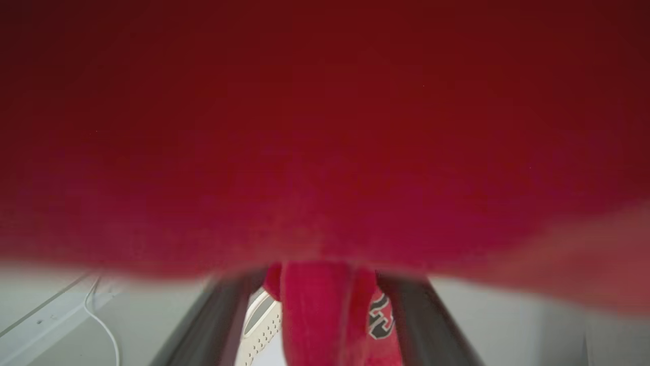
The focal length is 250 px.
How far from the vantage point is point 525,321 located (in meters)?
0.484

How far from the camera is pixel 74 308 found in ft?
1.563

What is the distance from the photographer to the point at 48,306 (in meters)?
0.448

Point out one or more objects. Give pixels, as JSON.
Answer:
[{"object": "basket", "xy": [261, 327]}]

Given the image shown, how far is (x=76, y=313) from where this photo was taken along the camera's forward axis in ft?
1.590

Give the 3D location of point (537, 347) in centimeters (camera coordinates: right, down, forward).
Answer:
(40.0, 27.0, 44.4)

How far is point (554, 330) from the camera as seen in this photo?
46.1 centimetres

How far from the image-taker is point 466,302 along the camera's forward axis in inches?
21.14

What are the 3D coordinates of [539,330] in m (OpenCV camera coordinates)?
(0.422, 0.248, 0.467)

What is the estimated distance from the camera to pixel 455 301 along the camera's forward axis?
21.16 inches

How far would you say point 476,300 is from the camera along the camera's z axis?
53.9 centimetres
